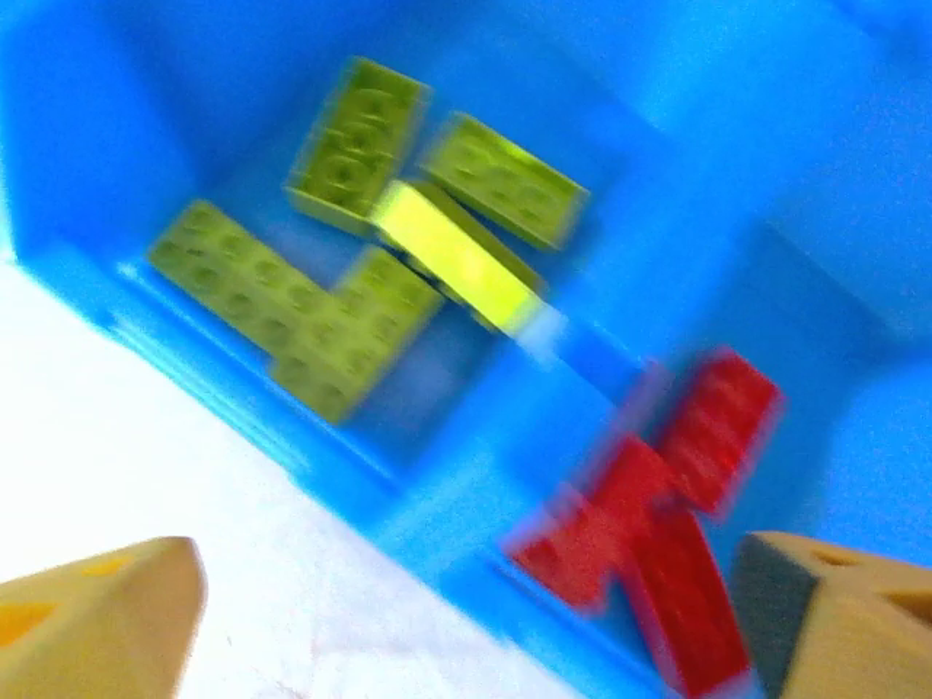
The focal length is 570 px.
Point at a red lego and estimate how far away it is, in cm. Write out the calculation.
Pixel: (725, 411)
Opposite edges: (678, 409), (750, 451)
Size in pixels = √((750 − 678)² + (451 − 409)²) = 83 px
True size ≈ 3.3 cm
Distance = focal length × true size / size in pixels = 570 × 3.3 / 83 = 22.7 cm
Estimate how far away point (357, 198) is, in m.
0.223
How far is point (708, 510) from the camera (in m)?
0.224
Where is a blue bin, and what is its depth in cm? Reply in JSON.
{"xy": [746, 139], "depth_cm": 14.9}
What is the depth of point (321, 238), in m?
0.234
